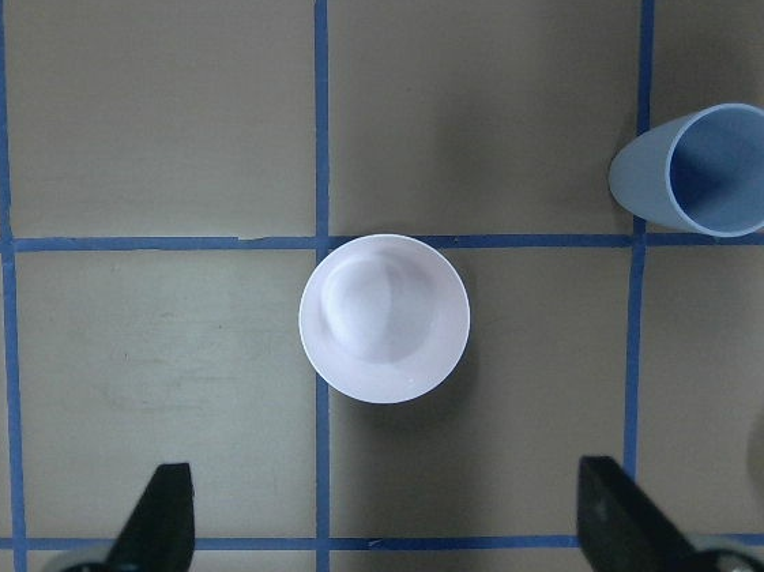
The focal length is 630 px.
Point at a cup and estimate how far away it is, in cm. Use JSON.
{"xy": [689, 176], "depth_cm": 45.8}
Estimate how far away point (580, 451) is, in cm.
49.4
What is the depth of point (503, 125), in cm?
47.5
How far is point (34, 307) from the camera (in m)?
0.49
